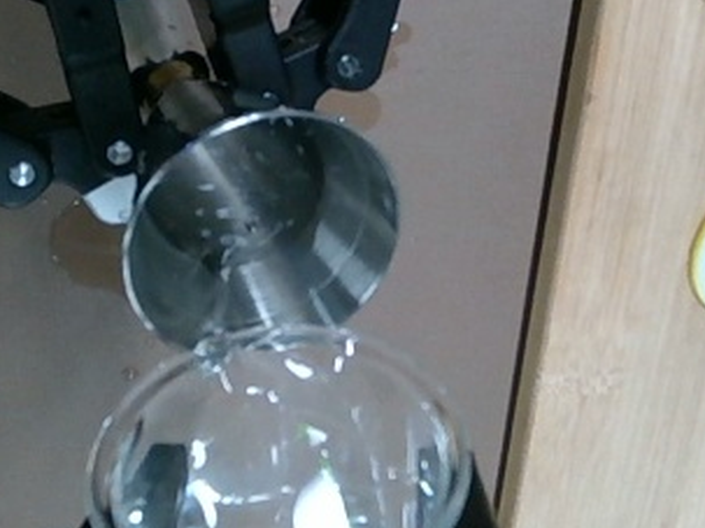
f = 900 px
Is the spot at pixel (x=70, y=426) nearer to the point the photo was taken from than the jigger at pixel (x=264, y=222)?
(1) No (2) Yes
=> 1
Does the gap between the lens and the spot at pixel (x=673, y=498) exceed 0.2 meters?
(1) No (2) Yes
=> 2
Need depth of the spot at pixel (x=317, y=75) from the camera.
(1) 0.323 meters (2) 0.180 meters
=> 2
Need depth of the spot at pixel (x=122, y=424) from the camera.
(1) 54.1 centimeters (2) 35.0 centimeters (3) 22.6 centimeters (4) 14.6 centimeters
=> 4
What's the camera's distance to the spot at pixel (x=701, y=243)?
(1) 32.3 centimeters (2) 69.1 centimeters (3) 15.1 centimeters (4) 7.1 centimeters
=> 1
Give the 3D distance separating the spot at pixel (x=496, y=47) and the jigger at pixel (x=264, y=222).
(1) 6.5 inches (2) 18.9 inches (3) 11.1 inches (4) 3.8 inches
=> 1
